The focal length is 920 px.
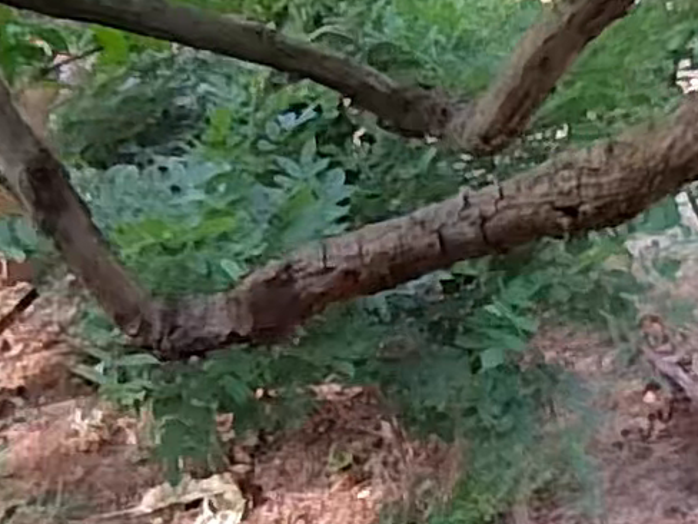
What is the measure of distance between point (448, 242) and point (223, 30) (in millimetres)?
165

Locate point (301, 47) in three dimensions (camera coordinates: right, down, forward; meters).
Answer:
(-0.019, -0.089, 0.385)

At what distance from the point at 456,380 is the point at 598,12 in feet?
6.11

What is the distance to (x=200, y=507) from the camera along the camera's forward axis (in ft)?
8.93

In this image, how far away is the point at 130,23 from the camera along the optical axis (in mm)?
372

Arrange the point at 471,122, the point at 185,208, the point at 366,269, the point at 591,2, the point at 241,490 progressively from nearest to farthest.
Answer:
1. the point at 366,269
2. the point at 591,2
3. the point at 471,122
4. the point at 185,208
5. the point at 241,490

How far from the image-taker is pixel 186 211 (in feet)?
5.49

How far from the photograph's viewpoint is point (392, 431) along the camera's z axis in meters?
2.59

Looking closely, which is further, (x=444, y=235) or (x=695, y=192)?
(x=695, y=192)

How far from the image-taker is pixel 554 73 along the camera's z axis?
0.34 m

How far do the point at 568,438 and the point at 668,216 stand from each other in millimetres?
716

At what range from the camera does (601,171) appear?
231 millimetres

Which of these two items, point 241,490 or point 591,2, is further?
point 241,490

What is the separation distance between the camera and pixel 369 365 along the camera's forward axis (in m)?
2.06

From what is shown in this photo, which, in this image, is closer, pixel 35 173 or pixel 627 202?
pixel 627 202

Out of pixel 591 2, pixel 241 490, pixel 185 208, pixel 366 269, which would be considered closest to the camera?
pixel 366 269

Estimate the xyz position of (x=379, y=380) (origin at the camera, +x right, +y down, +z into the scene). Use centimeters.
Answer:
(7.2, 26.6, 206.0)

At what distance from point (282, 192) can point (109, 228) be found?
1.691 feet

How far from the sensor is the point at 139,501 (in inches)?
111.24

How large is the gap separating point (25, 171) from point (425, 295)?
1.85 meters

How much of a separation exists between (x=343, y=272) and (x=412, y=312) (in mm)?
1841

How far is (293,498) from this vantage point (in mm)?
2725

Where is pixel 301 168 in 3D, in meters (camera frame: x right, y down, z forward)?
(-0.107, -0.215, 2.121)
